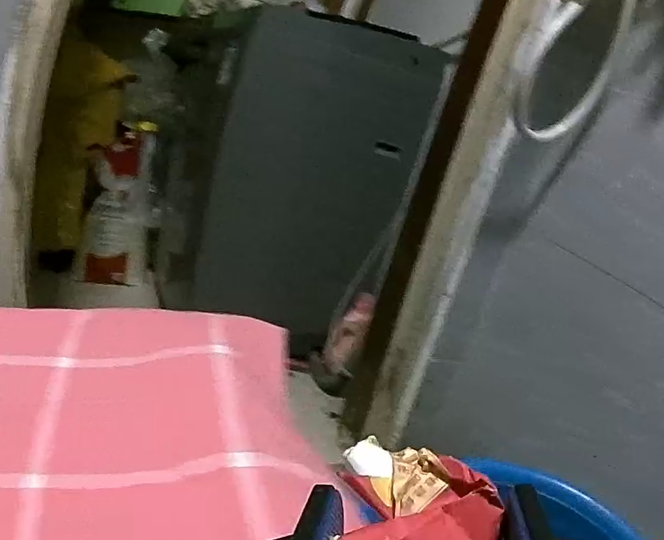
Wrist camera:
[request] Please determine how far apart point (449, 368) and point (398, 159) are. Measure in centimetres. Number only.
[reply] 52.6
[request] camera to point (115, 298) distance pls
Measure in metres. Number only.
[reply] 1.409
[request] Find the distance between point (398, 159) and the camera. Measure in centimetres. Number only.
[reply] 118.1
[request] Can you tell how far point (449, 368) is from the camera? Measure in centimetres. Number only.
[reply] 95.9
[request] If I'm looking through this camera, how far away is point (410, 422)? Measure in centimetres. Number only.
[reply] 99.2
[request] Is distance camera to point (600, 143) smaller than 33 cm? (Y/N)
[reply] N
